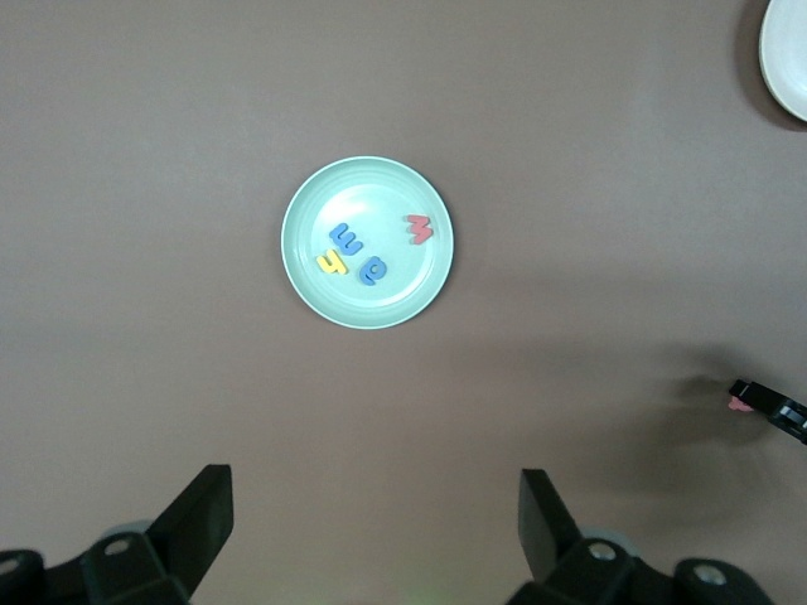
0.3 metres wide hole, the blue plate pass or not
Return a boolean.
True
